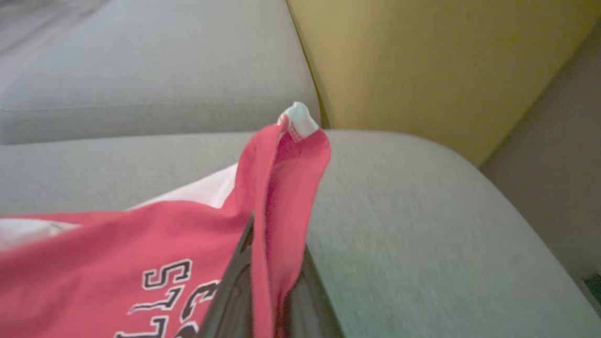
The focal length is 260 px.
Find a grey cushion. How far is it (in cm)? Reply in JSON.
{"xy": [181, 62], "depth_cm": 43.7}
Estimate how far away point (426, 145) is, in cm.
31.2
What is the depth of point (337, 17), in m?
0.444
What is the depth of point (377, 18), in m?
0.336
